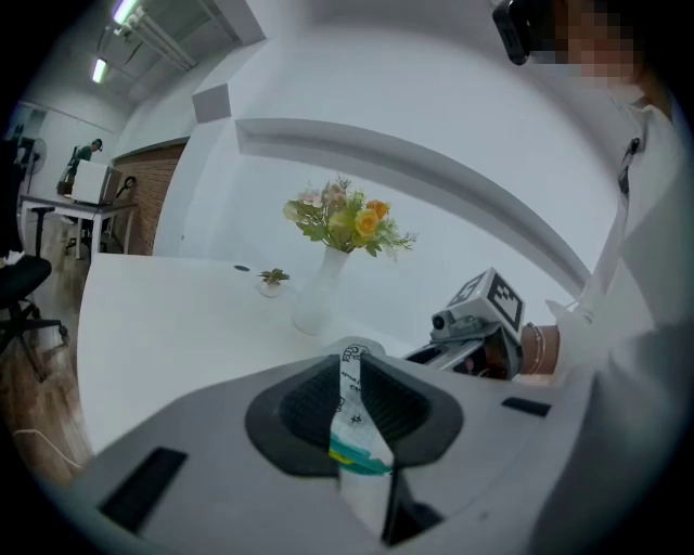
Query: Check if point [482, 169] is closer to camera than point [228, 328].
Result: No
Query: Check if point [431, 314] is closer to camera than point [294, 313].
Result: No
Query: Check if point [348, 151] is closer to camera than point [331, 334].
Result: No
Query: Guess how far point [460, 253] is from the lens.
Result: I'd estimate 0.659 m.
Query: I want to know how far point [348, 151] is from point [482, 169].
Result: I'd say 0.610 m.
